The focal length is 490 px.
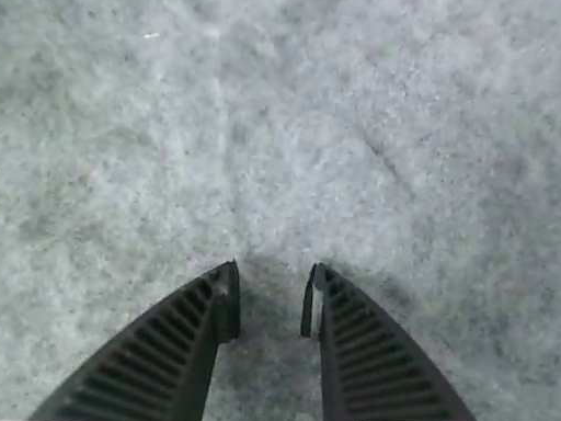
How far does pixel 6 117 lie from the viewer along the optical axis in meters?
0.123

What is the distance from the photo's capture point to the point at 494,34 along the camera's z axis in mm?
135

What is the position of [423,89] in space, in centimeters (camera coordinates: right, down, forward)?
(3.8, -3.3, 13.3)

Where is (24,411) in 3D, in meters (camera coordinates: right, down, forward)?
(-0.061, 0.048, 0.120)

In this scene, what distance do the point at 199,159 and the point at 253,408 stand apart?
2.53 inches

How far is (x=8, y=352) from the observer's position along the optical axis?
0.394 feet

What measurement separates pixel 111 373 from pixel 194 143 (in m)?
0.060

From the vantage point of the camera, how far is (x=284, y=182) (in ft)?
0.417

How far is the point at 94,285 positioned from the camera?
0.122 metres

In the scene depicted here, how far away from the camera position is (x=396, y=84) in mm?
132

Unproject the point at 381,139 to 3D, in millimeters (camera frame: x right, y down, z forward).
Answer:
(27, -19, 131)

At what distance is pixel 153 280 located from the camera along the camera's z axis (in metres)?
0.124

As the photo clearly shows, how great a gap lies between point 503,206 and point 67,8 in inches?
4.91

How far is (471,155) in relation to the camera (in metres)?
0.133

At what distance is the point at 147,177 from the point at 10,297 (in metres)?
0.044

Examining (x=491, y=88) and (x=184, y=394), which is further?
(x=491, y=88)

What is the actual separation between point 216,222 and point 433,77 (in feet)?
0.229

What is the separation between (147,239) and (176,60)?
0.046 m

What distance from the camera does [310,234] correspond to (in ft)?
0.420

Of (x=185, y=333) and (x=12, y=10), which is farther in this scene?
(x=12, y=10)

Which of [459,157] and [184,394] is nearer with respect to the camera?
[184,394]
